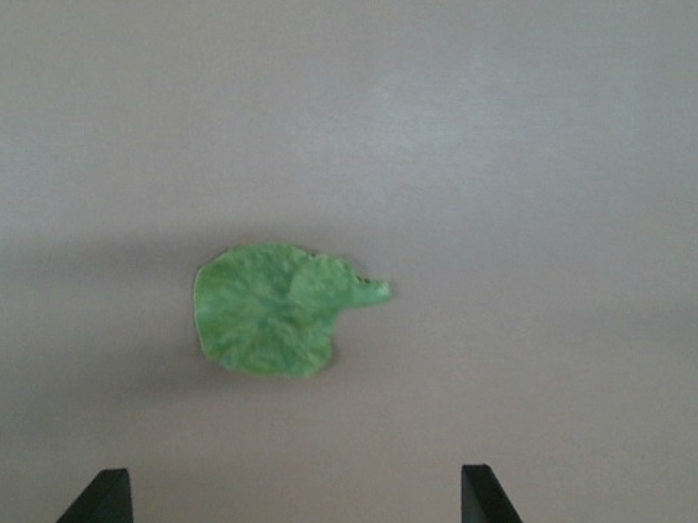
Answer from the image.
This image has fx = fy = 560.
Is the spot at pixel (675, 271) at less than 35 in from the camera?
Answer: yes
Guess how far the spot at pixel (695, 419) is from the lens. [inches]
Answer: ~17.6 in
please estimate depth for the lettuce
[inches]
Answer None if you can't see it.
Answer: ~16.7 in
